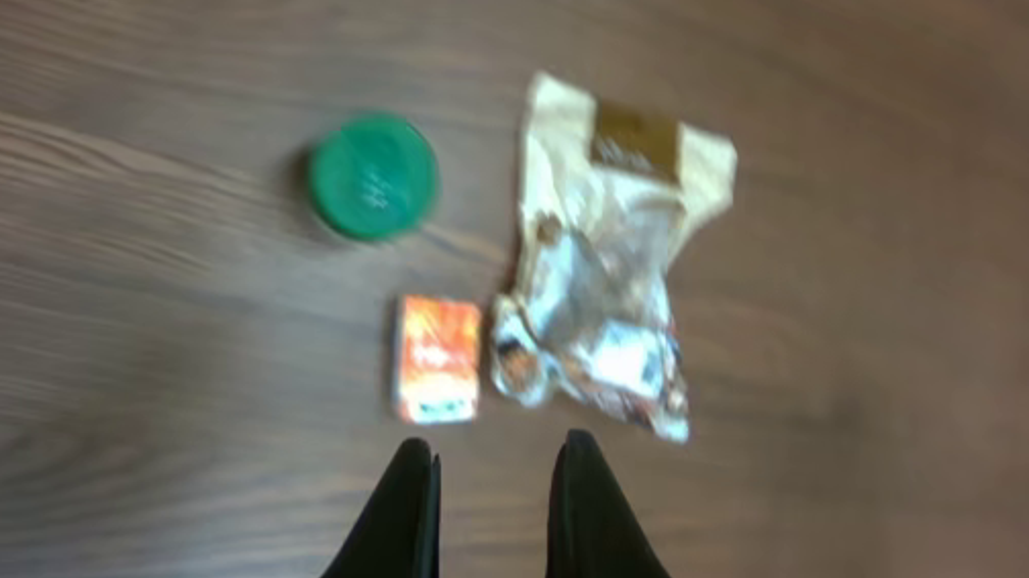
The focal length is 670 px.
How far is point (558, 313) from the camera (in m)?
0.45
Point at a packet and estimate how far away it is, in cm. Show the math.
Location: (627, 176)
Edge pixels: (585, 400), (636, 112)
Apparent size = sqrt((636 - 585)**2 + (400 - 112)**2) = 292 px
Real size ~ 21.0 cm
Distance from the camera = focal length * real size / apparent size = 670 * 21.0 / 292 = 48.2 cm
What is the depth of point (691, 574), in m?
0.49
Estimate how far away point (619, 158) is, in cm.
46.2
